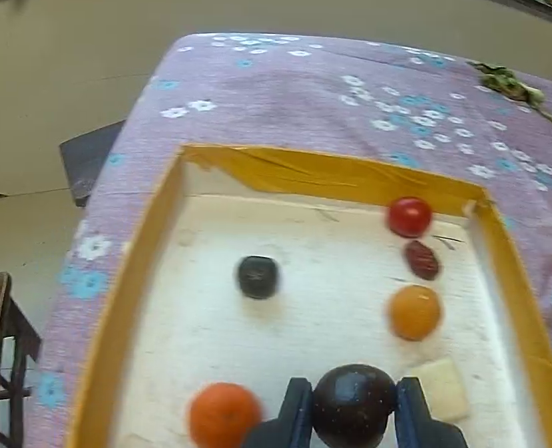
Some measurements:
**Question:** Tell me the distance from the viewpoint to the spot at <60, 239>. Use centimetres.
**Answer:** Approximately 130.9 cm.

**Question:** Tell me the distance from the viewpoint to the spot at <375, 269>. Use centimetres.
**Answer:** Approximately 26.3 cm.

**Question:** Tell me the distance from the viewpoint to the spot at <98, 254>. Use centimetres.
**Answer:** Approximately 26.2 cm.

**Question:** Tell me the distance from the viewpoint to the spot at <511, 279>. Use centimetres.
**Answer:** Approximately 23.0 cm.

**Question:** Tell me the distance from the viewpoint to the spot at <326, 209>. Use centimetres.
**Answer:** Approximately 30.2 cm.

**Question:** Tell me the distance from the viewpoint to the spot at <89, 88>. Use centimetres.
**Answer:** Approximately 123.4 cm.

